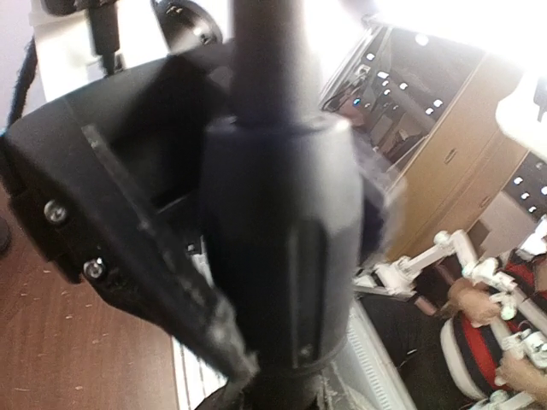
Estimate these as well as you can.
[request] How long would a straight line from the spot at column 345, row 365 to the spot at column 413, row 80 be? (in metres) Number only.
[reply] 4.052
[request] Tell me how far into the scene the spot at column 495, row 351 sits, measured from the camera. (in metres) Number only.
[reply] 0.613
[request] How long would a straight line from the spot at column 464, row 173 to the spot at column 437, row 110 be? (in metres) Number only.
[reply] 1.585
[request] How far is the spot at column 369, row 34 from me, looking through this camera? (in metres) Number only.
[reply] 0.684
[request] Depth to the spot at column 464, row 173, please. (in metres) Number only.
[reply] 2.080
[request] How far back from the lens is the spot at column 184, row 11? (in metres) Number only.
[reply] 0.135
